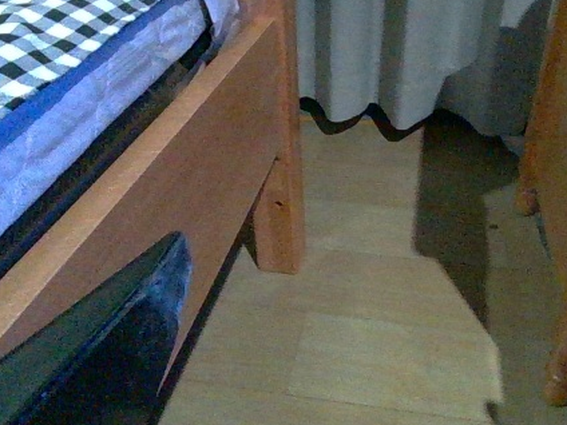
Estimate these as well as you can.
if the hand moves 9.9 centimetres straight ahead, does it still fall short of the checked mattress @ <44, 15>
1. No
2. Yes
2.
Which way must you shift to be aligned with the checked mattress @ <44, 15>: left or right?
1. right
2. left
2.
